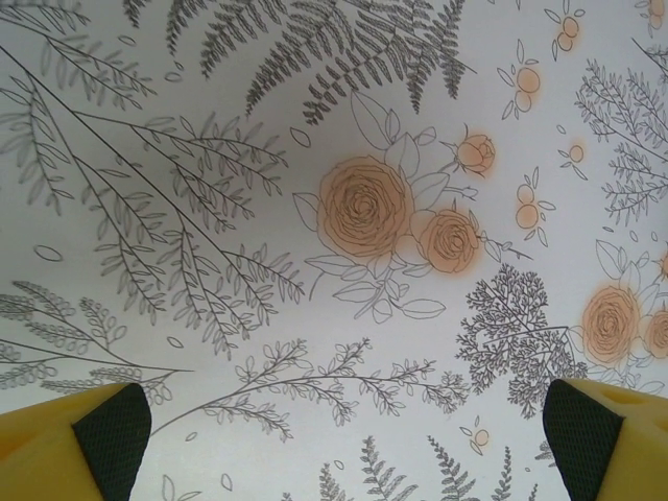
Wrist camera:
**How much further from the lens than point <162, 483> is point <386, 446>? Use cm. Leave out the unit.**
2.8

**Q: distance between point <386, 446> and point <162, 483>? Use cm. Leave out the unit.**
8.5

**Where along the depth axis is point <425, 101>, counting from the camera? Use cm. Leave out the unit.**
16.6

**More than 50 centimeters between the camera and point <648, 163>?**
No.

